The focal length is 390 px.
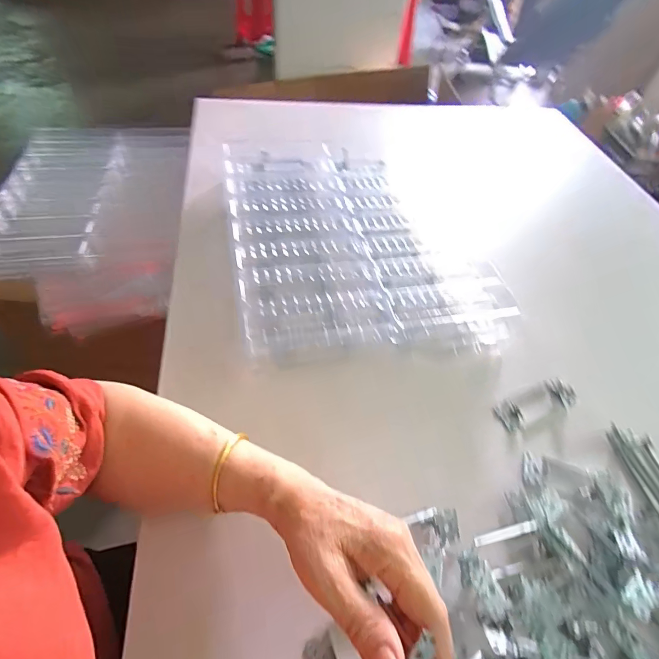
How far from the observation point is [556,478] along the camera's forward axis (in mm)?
404

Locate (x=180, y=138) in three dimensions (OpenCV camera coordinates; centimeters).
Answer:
(-32.5, -41.8, 85.0)

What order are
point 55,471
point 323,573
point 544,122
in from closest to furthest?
point 323,573
point 55,471
point 544,122

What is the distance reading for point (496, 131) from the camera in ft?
3.103

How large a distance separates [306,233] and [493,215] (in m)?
0.704

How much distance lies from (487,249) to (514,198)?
0.466 ft

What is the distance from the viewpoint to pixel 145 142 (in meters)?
0.844

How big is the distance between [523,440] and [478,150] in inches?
31.90

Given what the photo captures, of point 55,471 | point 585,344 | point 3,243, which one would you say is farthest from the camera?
point 585,344

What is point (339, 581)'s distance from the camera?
0.235 metres

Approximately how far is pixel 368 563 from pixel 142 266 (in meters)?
0.599

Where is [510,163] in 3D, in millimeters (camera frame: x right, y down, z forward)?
(454, -414, 972)

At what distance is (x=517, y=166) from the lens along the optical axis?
3.175 ft

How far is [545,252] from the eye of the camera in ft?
3.325

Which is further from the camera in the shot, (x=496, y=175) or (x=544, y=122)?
(x=496, y=175)

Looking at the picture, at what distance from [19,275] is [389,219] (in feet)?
1.959

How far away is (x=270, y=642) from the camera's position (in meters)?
0.307

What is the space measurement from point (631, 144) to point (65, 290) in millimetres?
2291

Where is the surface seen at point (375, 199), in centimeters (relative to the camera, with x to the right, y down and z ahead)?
(7.4, -20.9, 62.5)

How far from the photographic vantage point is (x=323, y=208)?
0.602m

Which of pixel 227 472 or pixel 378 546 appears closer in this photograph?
pixel 378 546

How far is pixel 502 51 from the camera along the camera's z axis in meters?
2.254

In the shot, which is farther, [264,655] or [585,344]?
[585,344]
